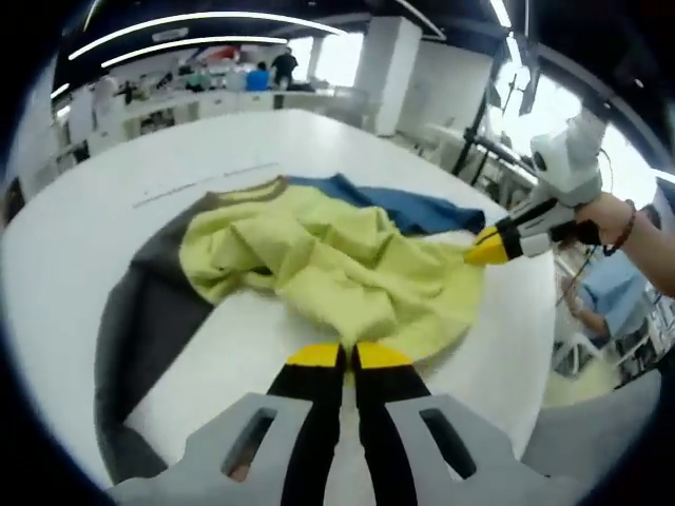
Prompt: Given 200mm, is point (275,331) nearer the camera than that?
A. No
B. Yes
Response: B. Yes

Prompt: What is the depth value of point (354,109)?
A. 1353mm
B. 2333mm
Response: B. 2333mm

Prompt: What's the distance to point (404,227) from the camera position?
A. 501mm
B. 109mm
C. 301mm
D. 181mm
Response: C. 301mm

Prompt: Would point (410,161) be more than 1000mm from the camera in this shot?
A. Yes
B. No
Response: B. No

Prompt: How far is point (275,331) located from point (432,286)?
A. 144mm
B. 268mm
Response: A. 144mm

